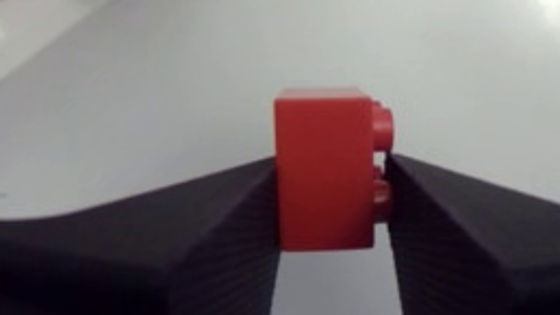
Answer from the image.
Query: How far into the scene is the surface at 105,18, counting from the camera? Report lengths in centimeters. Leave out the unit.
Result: 24.2
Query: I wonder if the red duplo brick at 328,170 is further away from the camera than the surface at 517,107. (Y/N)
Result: N.
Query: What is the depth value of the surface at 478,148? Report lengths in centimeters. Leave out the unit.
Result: 22.4
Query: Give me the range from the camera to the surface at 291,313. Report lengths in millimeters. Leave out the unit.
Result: 236
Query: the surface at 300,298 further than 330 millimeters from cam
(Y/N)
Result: N.
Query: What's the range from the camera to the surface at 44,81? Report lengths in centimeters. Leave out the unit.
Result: 24.7
